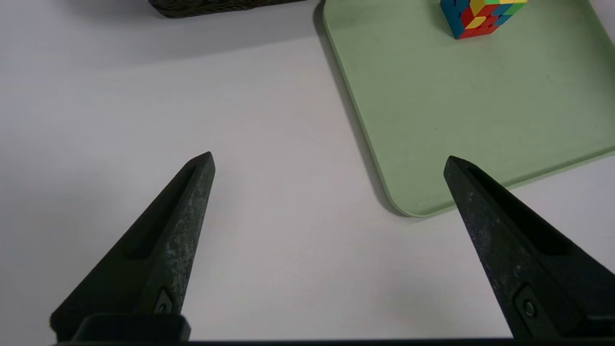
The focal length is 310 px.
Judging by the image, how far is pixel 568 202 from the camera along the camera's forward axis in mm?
344

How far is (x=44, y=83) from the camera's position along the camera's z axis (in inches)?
11.12

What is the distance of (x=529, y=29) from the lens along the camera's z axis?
1.317 ft

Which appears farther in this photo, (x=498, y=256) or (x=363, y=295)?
(x=363, y=295)

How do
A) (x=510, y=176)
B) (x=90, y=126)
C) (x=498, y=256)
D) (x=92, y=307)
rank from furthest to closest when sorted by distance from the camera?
(x=510, y=176) > (x=90, y=126) > (x=498, y=256) > (x=92, y=307)

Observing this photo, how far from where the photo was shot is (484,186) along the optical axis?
0.105m

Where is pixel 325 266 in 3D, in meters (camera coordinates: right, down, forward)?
(0.017, 0.083, 0.282)

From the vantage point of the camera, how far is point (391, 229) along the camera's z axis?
302 mm

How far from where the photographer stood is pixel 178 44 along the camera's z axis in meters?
0.315

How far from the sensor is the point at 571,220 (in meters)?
0.338

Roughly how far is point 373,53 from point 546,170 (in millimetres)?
236

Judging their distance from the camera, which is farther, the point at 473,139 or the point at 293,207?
the point at 473,139

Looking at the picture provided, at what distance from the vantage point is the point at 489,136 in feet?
1.136

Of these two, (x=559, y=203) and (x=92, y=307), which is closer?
(x=92, y=307)

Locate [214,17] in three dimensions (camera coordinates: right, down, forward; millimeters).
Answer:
(-100, -169, 331)

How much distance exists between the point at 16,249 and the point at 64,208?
0.044m

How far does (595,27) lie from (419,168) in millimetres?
351

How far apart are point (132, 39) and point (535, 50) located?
1.566ft

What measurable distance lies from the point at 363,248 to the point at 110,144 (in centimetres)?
25.1

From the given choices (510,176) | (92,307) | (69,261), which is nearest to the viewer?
(92,307)

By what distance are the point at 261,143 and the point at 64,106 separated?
0.182 metres

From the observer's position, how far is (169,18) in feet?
1.052

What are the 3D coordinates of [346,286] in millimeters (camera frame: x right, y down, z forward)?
(36, 101, 280)
